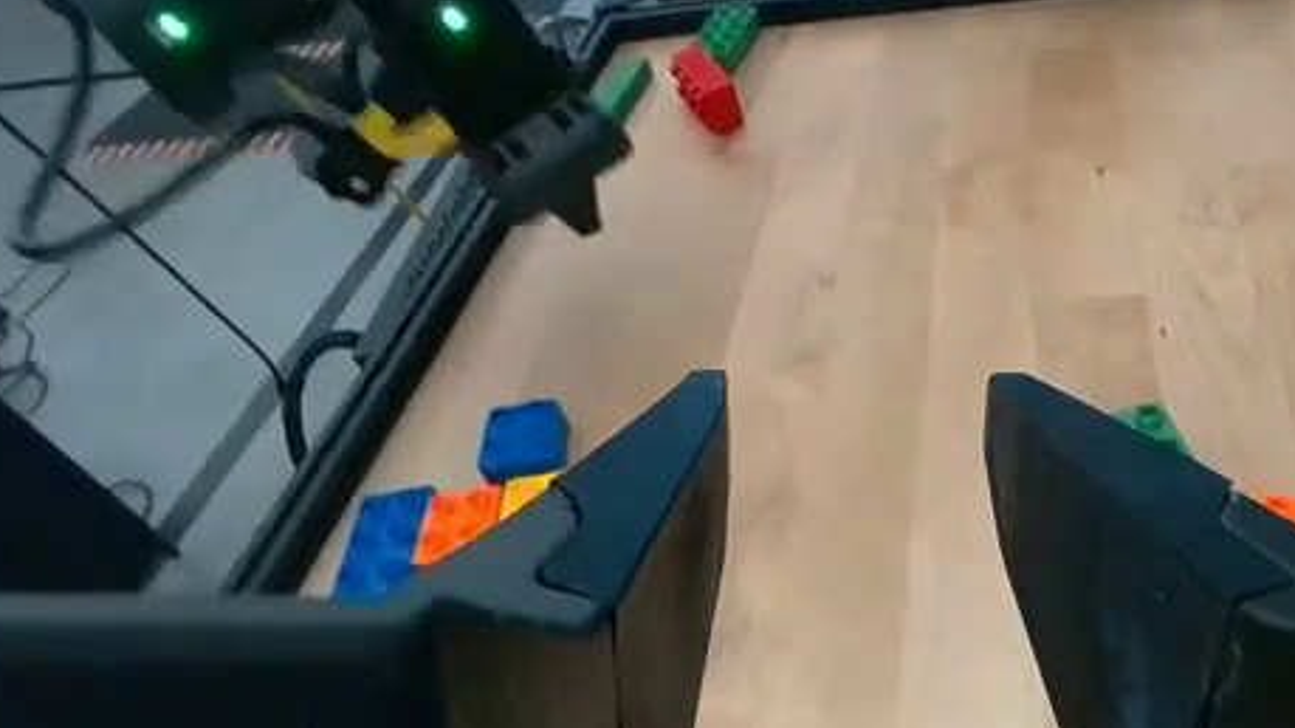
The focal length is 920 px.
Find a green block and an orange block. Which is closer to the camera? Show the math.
Green block: at (729, 29), depth ≈ 62.6 cm
Orange block: at (461, 503), depth ≈ 37.1 cm
Depths: 37.1 < 62.6
Answer: orange block
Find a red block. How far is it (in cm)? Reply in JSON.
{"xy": [703, 86], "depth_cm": 55.5}
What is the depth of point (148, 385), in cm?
189.9
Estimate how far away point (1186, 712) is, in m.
0.064
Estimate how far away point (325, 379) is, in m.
1.579
